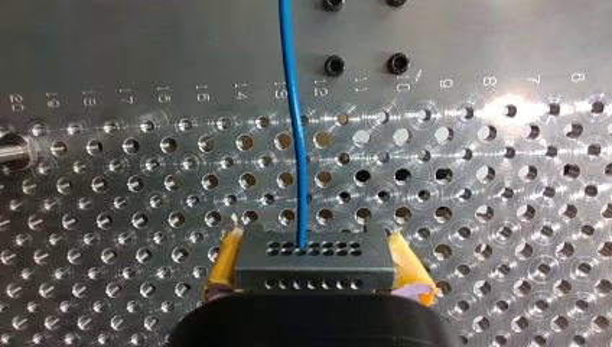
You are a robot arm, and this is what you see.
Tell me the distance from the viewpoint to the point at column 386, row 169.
Depth: 22.0 centimetres.
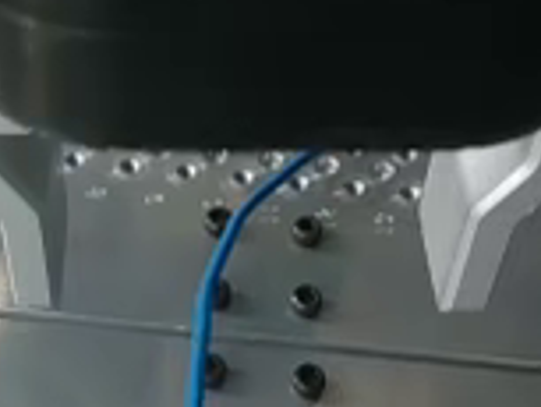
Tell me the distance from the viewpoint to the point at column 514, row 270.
Depth: 36.9 centimetres.
